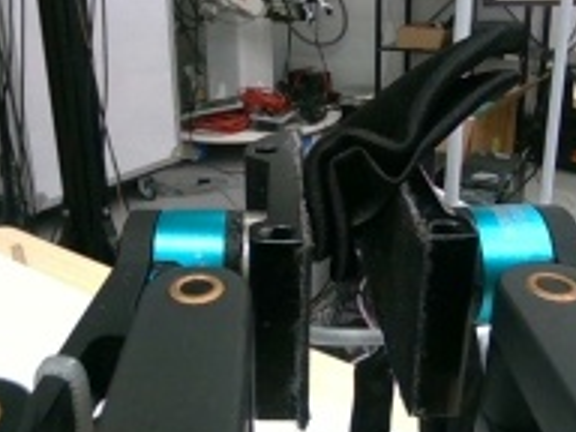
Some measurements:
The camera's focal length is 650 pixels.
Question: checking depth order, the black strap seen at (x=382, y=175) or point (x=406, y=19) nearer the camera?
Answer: black strap seen at (x=382, y=175)

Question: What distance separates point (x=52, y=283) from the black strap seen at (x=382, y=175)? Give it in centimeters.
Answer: 56.7

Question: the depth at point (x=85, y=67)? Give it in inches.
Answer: 55.1

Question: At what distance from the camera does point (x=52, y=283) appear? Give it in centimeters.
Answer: 61.1

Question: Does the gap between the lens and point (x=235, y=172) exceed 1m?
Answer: yes

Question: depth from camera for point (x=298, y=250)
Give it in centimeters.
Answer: 8.4

